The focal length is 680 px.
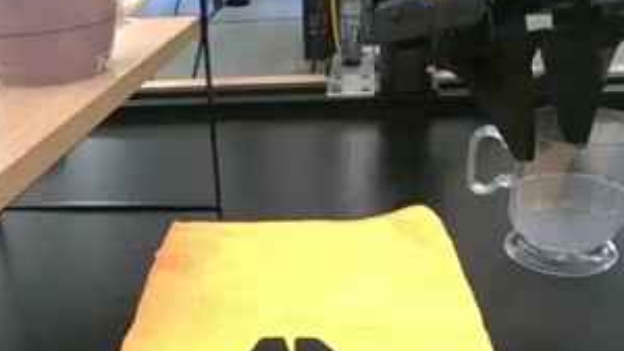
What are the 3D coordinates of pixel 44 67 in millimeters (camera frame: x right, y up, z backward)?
(-125, 50, -308)

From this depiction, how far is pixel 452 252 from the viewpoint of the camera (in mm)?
434

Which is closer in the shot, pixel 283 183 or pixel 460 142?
pixel 283 183

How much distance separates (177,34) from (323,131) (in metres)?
0.264

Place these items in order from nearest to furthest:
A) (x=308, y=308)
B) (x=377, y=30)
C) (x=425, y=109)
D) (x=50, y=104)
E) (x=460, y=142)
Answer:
(x=50, y=104) < (x=377, y=30) < (x=308, y=308) < (x=460, y=142) < (x=425, y=109)

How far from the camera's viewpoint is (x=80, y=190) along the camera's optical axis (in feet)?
1.845

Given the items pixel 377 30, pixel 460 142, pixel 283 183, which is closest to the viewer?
pixel 377 30

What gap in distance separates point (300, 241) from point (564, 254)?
163 millimetres

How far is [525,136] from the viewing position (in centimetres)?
39.0

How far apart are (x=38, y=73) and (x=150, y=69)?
7.9 cm

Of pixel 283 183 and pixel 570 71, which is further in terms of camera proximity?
pixel 283 183

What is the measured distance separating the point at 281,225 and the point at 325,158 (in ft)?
0.452

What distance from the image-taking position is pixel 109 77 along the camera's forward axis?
0.327m

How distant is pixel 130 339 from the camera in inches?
13.85

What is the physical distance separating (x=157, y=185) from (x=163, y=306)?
0.652ft

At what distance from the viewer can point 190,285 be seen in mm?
403

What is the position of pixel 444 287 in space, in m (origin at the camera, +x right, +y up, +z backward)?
(0.075, -0.066, -0.396)

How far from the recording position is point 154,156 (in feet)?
2.052

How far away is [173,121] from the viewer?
0.725 meters

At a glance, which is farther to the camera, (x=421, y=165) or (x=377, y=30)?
(x=421, y=165)

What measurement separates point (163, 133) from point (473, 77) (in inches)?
14.98

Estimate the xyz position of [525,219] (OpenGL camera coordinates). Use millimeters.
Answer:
(129, -28, -430)

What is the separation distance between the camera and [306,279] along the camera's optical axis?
0.410 meters
